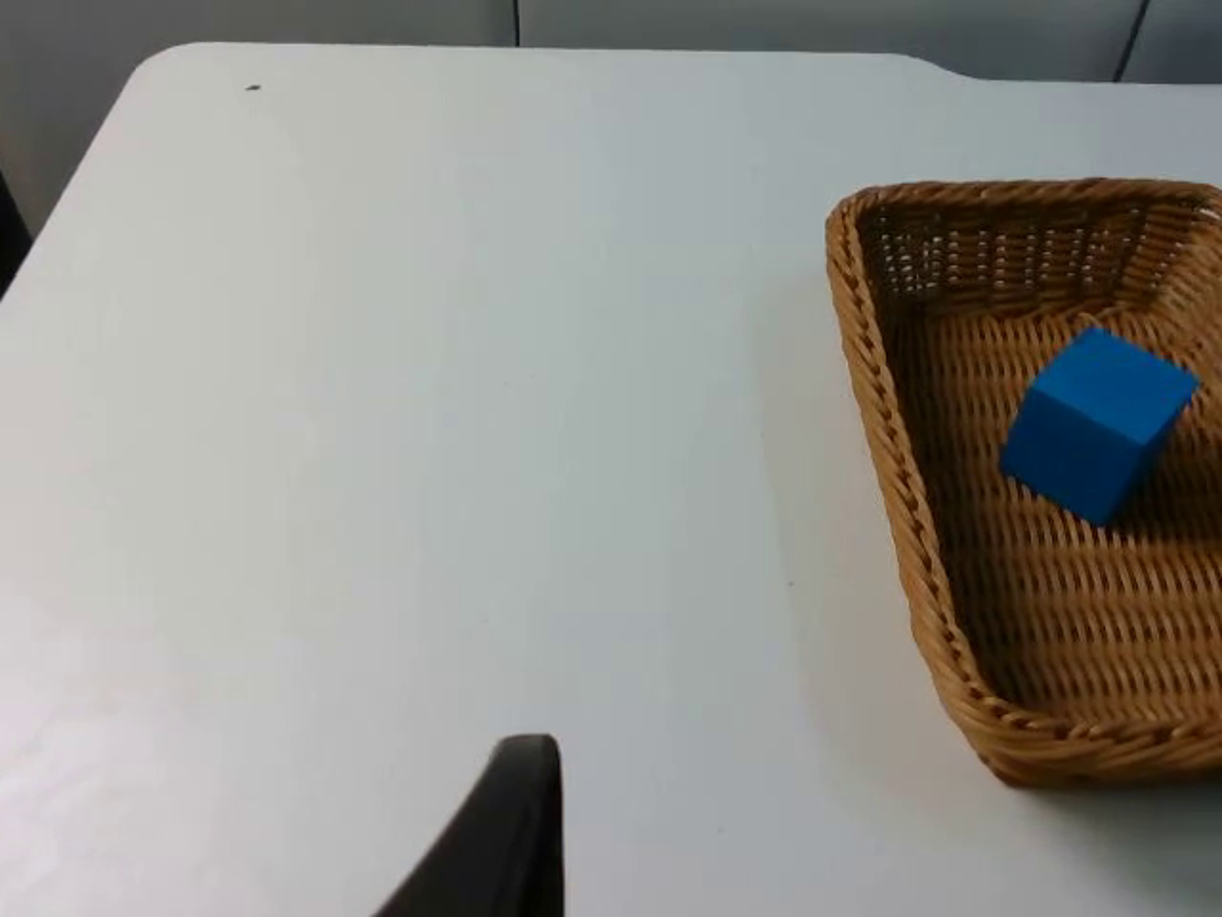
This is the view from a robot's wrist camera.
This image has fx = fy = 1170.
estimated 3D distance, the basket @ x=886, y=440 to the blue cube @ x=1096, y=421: 83 millimetres
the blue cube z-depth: 461 millimetres
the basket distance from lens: 457 millimetres
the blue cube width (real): 55 millimetres
